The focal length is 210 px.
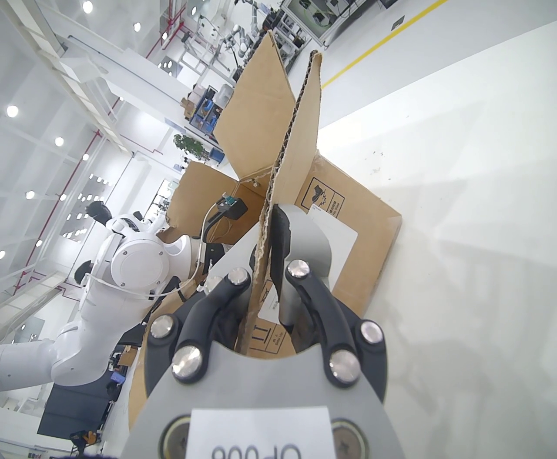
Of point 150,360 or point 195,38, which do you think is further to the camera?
point 195,38

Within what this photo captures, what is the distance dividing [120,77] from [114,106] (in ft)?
5.885

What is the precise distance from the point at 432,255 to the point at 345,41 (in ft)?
10.864

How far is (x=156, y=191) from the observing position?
667.7 centimetres

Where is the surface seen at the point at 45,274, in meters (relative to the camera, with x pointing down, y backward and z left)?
(1.521, -5.759, 6.544)

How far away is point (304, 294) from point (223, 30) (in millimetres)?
7214

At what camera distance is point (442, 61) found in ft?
3.610

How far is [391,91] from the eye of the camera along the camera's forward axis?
1.372m

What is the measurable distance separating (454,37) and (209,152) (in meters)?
5.799

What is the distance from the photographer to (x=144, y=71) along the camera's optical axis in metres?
4.919

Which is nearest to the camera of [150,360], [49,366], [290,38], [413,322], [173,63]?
[150,360]

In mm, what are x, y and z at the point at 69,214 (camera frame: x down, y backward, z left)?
(-266, -6039, 5974)

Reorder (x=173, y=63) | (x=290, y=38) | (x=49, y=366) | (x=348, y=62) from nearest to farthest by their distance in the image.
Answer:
(x=49, y=366) < (x=348, y=62) < (x=290, y=38) < (x=173, y=63)

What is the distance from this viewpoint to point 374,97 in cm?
152.7

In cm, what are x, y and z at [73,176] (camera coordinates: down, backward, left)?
(-142.9, -615.0, 597.6)

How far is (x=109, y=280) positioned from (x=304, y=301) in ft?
1.085

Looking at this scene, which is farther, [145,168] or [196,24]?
[145,168]

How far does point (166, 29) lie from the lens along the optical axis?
5454mm

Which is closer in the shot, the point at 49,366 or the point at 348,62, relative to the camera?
the point at 49,366

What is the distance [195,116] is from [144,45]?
244.7 cm

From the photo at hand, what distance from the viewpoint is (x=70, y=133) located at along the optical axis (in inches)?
220.64

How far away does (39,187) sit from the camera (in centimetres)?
529.5

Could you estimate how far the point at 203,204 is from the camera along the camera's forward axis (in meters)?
0.446
